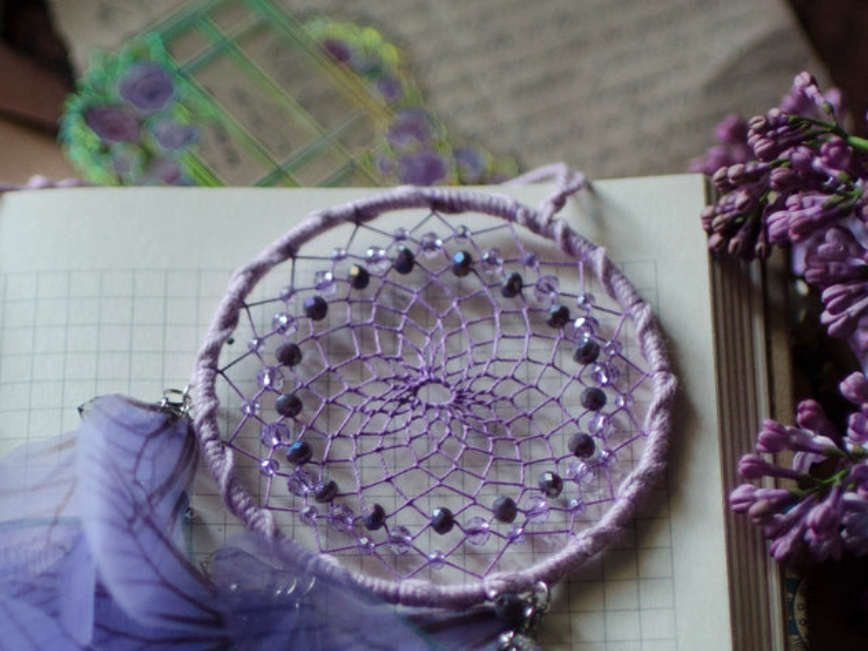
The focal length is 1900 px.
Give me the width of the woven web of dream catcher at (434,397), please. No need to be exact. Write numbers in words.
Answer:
seven centimetres
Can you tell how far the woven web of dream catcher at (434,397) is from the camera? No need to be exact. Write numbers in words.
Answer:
twenty-seven centimetres
